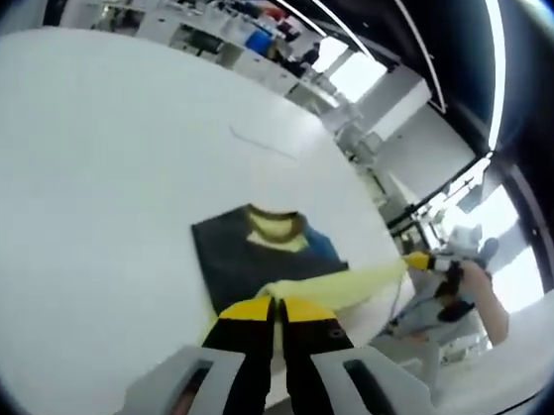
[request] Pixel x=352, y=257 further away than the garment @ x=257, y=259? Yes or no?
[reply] yes
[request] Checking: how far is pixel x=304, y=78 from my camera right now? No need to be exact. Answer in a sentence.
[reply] The camera depth at pixel x=304, y=78 is 2.49 metres.
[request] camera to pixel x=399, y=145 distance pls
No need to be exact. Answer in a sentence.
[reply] In camera coordinates, pixel x=399, y=145 has a depth of 4.56 metres.
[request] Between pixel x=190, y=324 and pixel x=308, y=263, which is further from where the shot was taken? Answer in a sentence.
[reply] Of the pair pixel x=308, y=263 and pixel x=190, y=324, the one farther out is pixel x=308, y=263.
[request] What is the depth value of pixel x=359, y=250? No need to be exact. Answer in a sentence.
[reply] The depth of pixel x=359, y=250 is 0.58 metres.
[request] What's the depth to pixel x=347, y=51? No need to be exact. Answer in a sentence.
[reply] In camera coordinates, pixel x=347, y=51 has a depth of 5.87 metres.
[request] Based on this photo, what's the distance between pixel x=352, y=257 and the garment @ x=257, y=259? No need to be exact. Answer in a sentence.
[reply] The distance from pixel x=352, y=257 to the garment @ x=257, y=259 is 0.32 metres.
